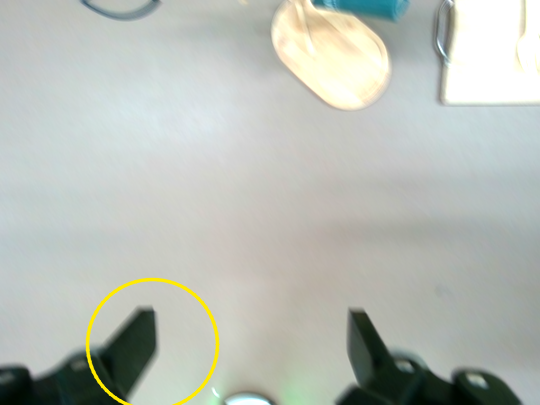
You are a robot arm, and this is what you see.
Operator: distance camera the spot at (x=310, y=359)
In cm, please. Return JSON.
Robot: {"estimate_cm": 68.2}
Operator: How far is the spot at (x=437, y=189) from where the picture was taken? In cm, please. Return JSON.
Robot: {"estimate_cm": 60.5}
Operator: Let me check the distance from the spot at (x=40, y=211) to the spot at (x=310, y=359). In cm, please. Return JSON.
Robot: {"estimate_cm": 62.8}
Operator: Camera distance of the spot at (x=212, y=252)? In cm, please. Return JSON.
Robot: {"estimate_cm": 64.7}
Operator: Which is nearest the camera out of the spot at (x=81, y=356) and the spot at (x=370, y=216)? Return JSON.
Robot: {"estimate": "spot at (x=81, y=356)"}
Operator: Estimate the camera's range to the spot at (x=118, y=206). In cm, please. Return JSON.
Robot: {"estimate_cm": 63.8}
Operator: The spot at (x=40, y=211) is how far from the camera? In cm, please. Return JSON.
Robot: {"estimate_cm": 64.7}
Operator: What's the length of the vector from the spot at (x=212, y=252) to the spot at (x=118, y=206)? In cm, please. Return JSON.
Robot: {"estimate_cm": 20.4}
